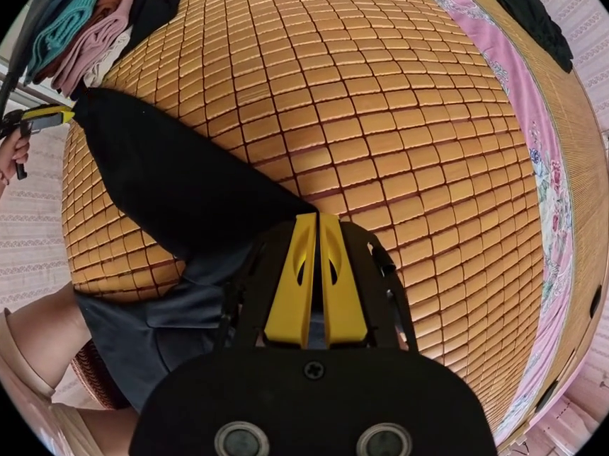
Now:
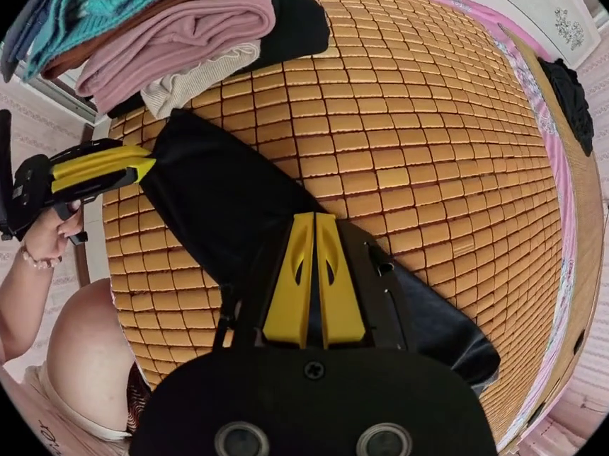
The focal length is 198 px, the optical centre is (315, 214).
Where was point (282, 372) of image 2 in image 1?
on the gripper
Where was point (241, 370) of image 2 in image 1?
on the gripper
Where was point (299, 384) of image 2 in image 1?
on the gripper
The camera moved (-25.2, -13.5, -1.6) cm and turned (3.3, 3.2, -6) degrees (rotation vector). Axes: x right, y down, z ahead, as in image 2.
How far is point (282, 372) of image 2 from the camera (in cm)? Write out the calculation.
Same point in image 1: it moves with the camera, so can't triangulate
Estimated depth: about 4.3 cm
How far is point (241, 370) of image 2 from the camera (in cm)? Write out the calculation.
Same point in image 1: it moves with the camera, so can't triangulate
Estimated depth: about 4.3 cm
